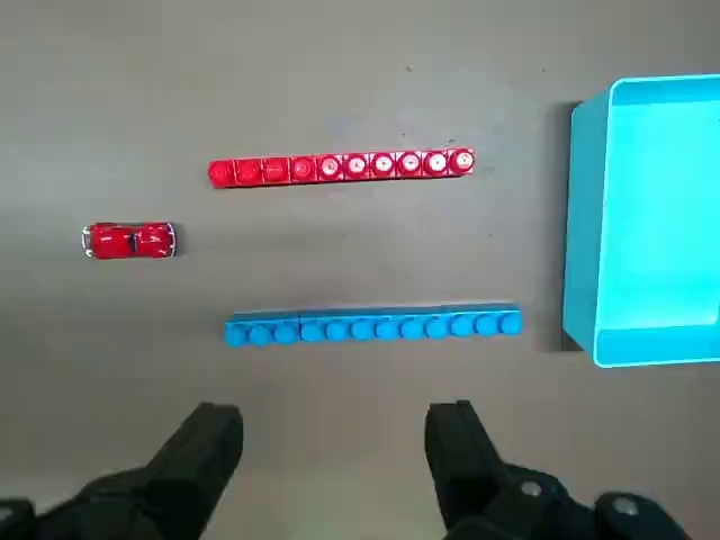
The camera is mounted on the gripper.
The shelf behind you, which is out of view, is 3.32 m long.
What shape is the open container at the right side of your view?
Rectangular box

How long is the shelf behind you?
3.32 m

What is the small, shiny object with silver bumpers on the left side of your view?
It is a red toy car.

what is distance of the car at x=129, y=241 to the camera
Answer in centimetres.
The car at x=129, y=241 has a depth from the camera of 52.8 centimeters.

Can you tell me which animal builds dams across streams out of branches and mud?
Beavers build dams across streams out of branches and mud.

Checking: how far is the point at x=443, y=299 from my camera right now? Answer in centimetres.
Measured from the camera, the point at x=443, y=299 is 59.1 centimeters away.

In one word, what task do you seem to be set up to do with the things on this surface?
Sorting

